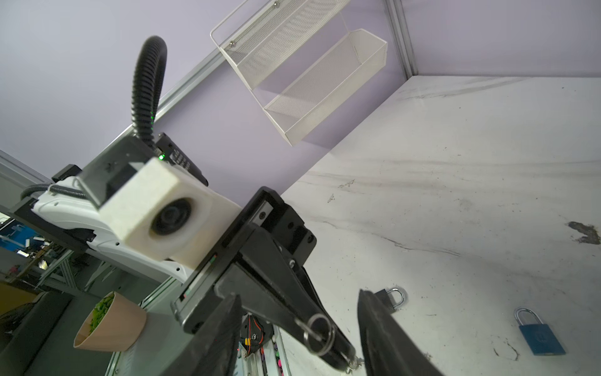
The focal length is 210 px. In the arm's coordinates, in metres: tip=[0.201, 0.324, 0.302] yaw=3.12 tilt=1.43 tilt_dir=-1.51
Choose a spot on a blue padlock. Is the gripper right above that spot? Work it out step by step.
Blue padlock: at (541, 340)
Spot straight below the gripper: (320, 323)
Gap right in the image ≈ 0.133 m
Gap up in the image ≈ 0.037 m (as if seen from straight overhead; perspective puts the point's pixel below the landing spot)
Image right, in the arm's axes = (cos(yaw), sin(yaw)) = (cos(3.12), sin(3.12)) = (-1.000, 0.022)
Image up, in the arm's axes = (-sin(yaw), cos(yaw)) = (-0.022, -1.000)
Move = gap right * image right + gap up * image up = 0.133 * (-1.000, 0.022) + 0.037 * (-0.022, -1.000) = (-0.134, -0.034) m
Goal = tip + move = (0.201, 0.324) + (-0.134, -0.034) = (0.067, 0.290) m
Distance to move = sqrt((-0.134)^2 + (-0.034)^2) = 0.138 m
Lined up (within 0.02 m)? 0.138 >= 0.02, so no
